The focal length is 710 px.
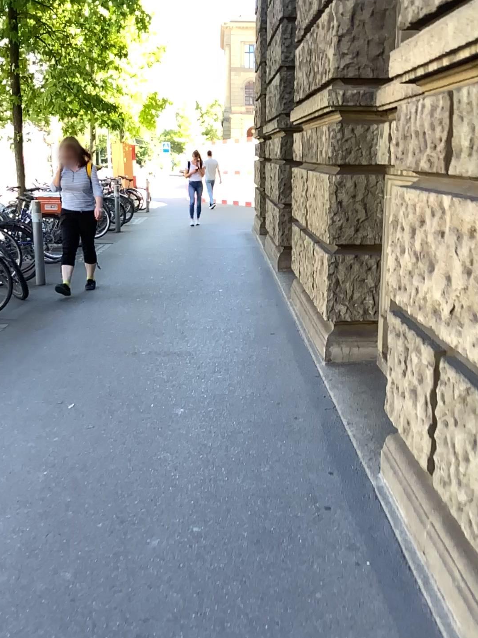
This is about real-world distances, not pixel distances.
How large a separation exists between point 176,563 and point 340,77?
118 inches

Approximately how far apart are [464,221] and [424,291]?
47 cm

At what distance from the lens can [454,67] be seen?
2245 millimetres

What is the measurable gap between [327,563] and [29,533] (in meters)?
1.14

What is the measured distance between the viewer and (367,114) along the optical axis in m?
4.11

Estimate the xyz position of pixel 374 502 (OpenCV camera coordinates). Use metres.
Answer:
(0.55, 0.75, 2.91)

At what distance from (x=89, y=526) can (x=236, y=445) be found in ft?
3.11

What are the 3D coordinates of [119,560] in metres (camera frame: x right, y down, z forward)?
(-0.42, 0.85, 2.56)

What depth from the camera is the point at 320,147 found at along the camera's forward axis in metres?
4.56

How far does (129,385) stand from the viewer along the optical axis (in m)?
4.47

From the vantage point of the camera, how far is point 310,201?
191 inches

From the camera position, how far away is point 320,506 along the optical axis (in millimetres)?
2902

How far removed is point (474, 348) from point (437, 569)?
793 millimetres

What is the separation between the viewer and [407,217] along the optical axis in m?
2.73

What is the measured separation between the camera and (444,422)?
2.23 meters

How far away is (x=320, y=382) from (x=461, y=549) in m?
2.33

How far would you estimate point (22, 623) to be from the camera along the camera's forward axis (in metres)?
2.23

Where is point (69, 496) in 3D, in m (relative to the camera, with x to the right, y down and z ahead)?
(-0.71, 0.75, 3.05)
